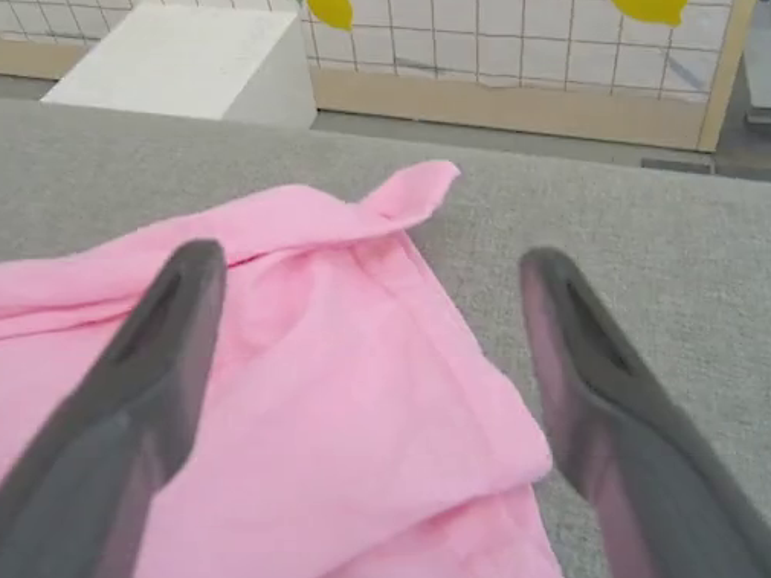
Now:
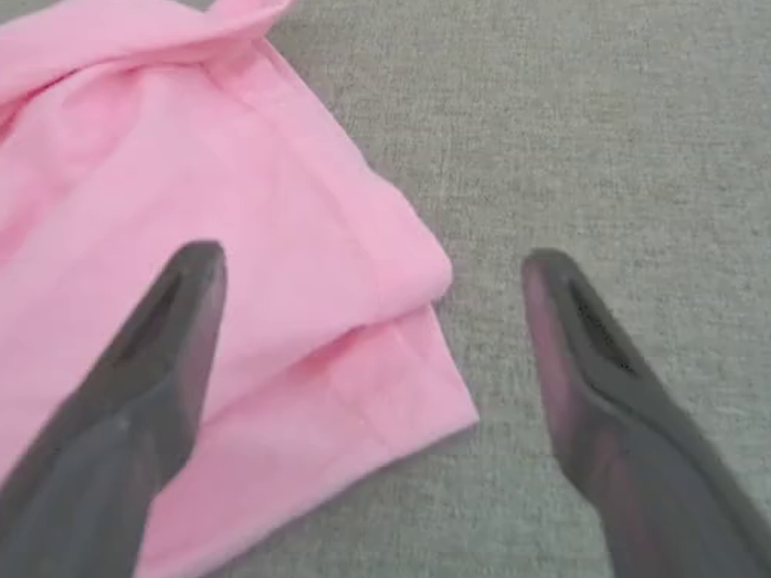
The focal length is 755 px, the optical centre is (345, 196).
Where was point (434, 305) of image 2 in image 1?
[533, 485]
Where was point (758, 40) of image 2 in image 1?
out of view
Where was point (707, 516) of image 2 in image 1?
on the gripper
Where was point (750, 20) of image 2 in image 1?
out of view
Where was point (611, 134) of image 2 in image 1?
[690, 353]
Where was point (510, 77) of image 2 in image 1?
[606, 289]
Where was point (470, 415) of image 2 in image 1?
out of view
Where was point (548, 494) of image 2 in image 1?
out of view
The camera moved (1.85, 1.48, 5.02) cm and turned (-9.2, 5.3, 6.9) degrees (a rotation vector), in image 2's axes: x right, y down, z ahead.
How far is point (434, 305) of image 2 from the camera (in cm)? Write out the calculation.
Same point in image 1: (533, 485)
Lens distortion: small
With the camera's turn undone = (533, 485) rotated by (9.2, -5.3, -6.9) degrees = (478, 330)
Disparity in x = 478 - 434 = 44 px
Pixels from centre = 478 - 345 = 133 px
Depth = (focal length × move right - pixels from centre × move ahead) / disparity = (755 × 1.85 - 133 × 5.02) / 44 = (1396.75 - 667.66) / 44 = 729.09 / 44 = 16.6 cm
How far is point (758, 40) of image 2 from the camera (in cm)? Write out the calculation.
Same point in image 1: out of view, so can't triangulate
Depth ≈ 21.9 cm
